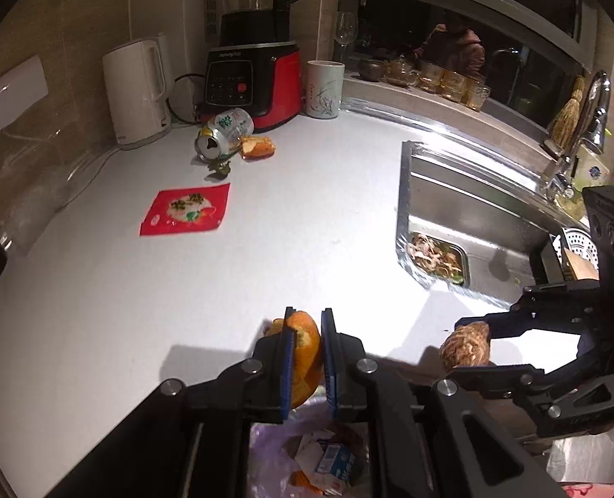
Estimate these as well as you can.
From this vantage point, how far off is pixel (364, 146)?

46.8 centimeters

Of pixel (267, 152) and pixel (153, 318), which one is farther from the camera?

Pixel (267, 152)

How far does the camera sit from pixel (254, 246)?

28.4 centimeters

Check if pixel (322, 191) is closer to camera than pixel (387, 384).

No

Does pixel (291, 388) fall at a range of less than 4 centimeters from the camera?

No

